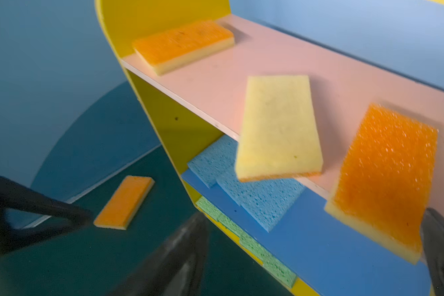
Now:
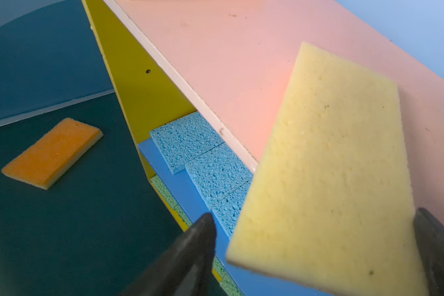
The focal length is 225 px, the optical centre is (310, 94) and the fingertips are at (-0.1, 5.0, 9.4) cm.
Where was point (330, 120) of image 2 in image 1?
[270, 108]
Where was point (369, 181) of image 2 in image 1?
[293, 127]
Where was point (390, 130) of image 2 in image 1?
[304, 102]
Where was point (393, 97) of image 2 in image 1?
[305, 85]
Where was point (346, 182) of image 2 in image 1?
[281, 131]
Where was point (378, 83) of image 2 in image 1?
[296, 81]
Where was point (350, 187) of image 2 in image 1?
[283, 132]
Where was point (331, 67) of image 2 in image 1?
[267, 83]
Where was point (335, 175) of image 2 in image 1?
[275, 130]
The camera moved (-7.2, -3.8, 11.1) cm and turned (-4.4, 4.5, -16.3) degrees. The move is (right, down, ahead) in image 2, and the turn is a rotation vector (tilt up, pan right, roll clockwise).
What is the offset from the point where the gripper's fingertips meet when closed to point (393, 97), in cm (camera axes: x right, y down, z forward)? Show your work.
Match in image 1: (305, 85)
Lens distortion: small
Corrected for the turn = (305, 85) rotated by (4.4, -4.5, 16.3) degrees = (293, 64)
Shift in x = 293 − 393 = -100 px
Pixels from centre = 293 − 310 = -17 px
Depth = (focal length × move right − pixels from centre × move ahead) ÷ shift = (225 × (-7.2) − (-17) × 11.1) ÷ (-100) = (-1620 − (-188.7)) ÷ (-100) = -1431.3 ÷ (-100) = 14.3 cm
Right of the camera = (x − centre x) × depth ÷ focal length = (393 − 310) × 14.3 ÷ 225 = 5.3 cm
Down from the camera = (y − centre y) × depth ÷ focal length = (97 − 94) × 14.3 ÷ 225 = 0.2 cm
Offset = (right, down, depth) − fingertips = (5.3, 0.2, 14.3) − (-0.1, 5.0, 9.4) = (5.4, -4.8, 4.9) cm
Is that point where the fingertips would close? no
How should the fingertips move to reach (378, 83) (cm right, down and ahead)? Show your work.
Match in image 1: (296, 81)
Lens distortion: small
Corrected for the turn = (296, 81) rotated by (4.4, -4.5, 16.3) degrees = (285, 58)
Shift in x = 285 − 378 = -93 px
Pixels from centre = 285 − 310 = -25 px
Depth = (focal length × move right − pixels from centre × move ahead) ÷ shift = (225 × (-7.2) − (-25) × 11.1) ÷ (-93) = (-1620 − (-277.5)) ÷ (-93) = -1342.5 ÷ (-93) = 14.4 cm
Right of the camera = (x − centre x) × depth ÷ focal length = (378 − 310) × 14.4 ÷ 225 = 4.4 cm
Down from the camera = (y − centre y) × depth ÷ focal length = (83 − 94) × 14.4 ÷ 225 = -0.7 cm
Offset = (right, down, depth) − fingertips = (4.4, -0.7, 14.4) − (-0.1, 5.0, 9.4) = (4.5, -5.7, 5.0) cm
Is that point where the fingertips would close? no
